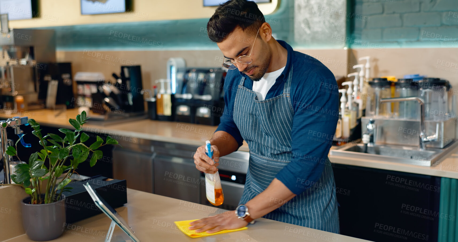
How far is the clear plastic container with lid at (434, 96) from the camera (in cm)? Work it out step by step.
Edges: (434, 77), (434, 120)
Real span ≈ 27.0 cm
Span in the image = 120 − 77 = 43 px
Focal length ≈ 380 px
Distance from the camera = focal length × real span ÷ span in the image = 380 × 27.0 ÷ 43 = 238.6 cm
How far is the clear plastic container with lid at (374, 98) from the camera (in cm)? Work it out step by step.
Edges: (378, 77), (378, 116)
Real span ≈ 25.4 cm
Span in the image = 116 − 77 = 39 px
Distance from the camera = focal length × real span ÷ span in the image = 380 × 25.4 ÷ 39 = 247.5 cm
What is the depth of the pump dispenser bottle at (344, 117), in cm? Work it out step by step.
Edges: (343, 88), (345, 138)
Real span ≈ 32.0 cm
Span in the image = √((345 − 343)² + (138 − 88)²) = 50 px
Distance from the camera = focal length × real span ÷ span in the image = 380 × 32.0 ÷ 50 = 243.2 cm
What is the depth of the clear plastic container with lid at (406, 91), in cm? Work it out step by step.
Edges: (406, 78), (406, 118)
Real span ≈ 25.5 cm
Span in the image = 118 − 78 = 40 px
Distance from the camera = focal length × real span ÷ span in the image = 380 × 25.5 ÷ 40 = 242.2 cm
